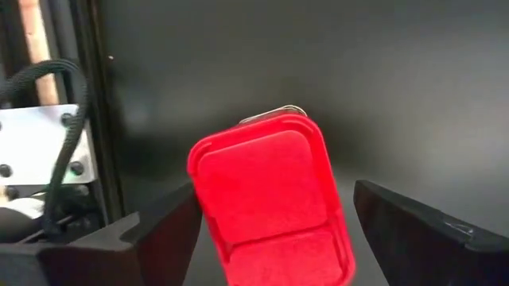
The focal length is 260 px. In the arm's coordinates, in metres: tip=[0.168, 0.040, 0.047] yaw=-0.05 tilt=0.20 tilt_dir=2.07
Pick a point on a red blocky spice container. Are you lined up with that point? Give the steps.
Red blocky spice container: pixel (260, 171)
Going straight down, the gripper lands at: (280, 190)
Gap right in the image ≈ -0.006 m
Gap up in the image ≈ 0.014 m
Image right, in the arm's axes = (cos(yaw), sin(yaw)) = (cos(-0.05), sin(-0.05)) = (0.999, -0.050)
Image up, in the arm's axes = (-sin(yaw), cos(yaw)) = (0.050, 0.999)
Move = gap right × image right + gap up × image up = -0.006 × (0.999, -0.050) + 0.014 × (0.050, 0.999) = (-0.005, 0.014) m
Goal = tip + move = (0.168, 0.040) + (-0.005, 0.014) = (0.163, 0.054) m
Length of the move = √((-0.005)² + 0.014²) = 0.015 m
Lined up (within 0.02 m)? 0.015 < 0.02, so yes
